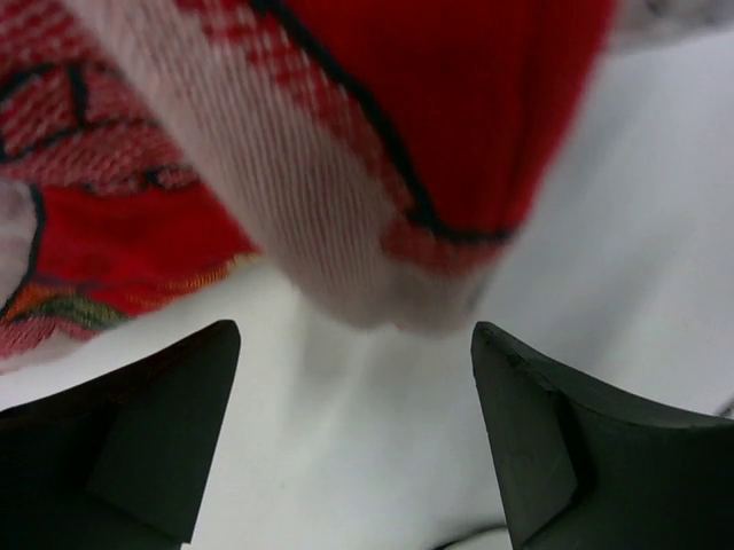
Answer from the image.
Which one is less deep in the scene, the point at [692, 245] or the point at [140, 511]? Tell me briefly. Answer: Going with the point at [140, 511].
Which one is less deep in the scene, the point at [218, 430] or the point at [337, 500]? Tell me briefly. Answer: Going with the point at [218, 430].
Which one is less deep in the scene, the point at [529, 526] or the point at [484, 383]? Tell me briefly. Answer: Going with the point at [529, 526].
Distance of the point at [251, 531] from the lens in cm? Tell me briefly. Answer: 31 centimetres from the camera.
